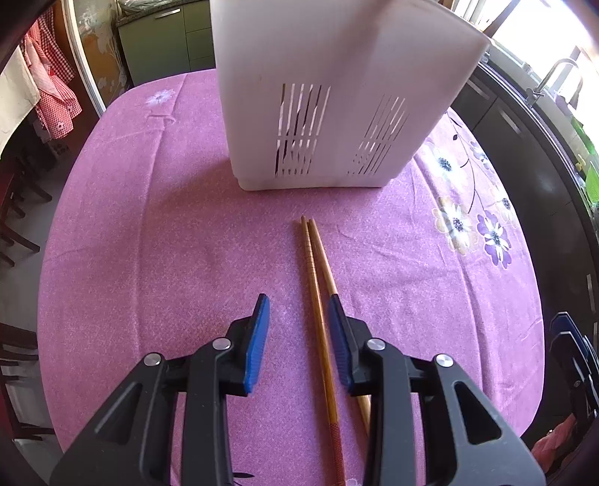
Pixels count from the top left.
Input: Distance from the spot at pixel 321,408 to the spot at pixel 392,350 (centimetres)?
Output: ~8.7 centimetres
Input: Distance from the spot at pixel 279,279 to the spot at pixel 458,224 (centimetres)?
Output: ~18.4 centimetres
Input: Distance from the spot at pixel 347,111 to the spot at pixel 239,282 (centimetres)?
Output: ~12.4 centimetres
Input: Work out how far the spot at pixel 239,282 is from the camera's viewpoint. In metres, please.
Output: Its depth is about 0.148 metres.
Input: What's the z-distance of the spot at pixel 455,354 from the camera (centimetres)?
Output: Somewhere near 14.2 centimetres.
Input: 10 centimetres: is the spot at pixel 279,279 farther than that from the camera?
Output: Yep.
